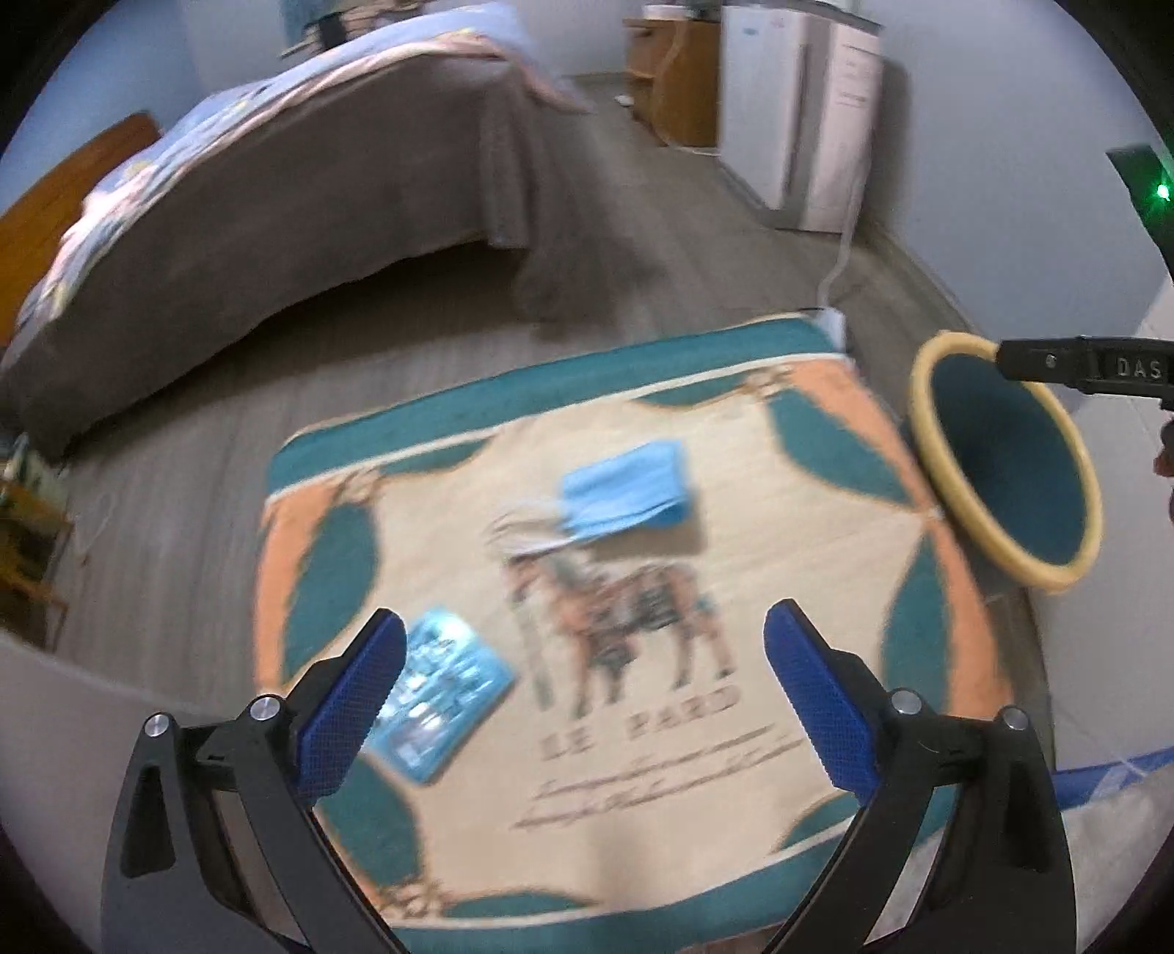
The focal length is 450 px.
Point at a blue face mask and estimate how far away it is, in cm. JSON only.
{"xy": [626, 489], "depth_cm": 26.8}
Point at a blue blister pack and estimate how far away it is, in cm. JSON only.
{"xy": [441, 686], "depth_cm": 23.3}
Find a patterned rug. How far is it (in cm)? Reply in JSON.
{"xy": [806, 529], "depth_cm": 27.0}
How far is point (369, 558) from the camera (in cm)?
28.5
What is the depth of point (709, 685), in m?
0.23
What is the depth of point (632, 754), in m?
0.22
